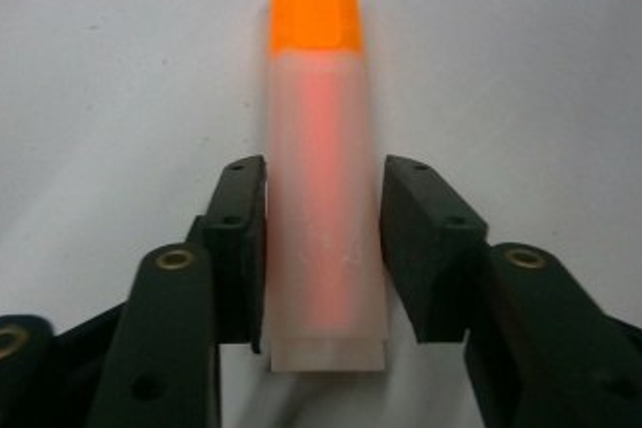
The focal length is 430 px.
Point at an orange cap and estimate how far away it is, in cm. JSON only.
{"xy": [317, 22], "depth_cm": 10.7}
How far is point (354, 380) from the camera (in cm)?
9.4
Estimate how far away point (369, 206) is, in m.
0.091
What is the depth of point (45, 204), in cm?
11.1
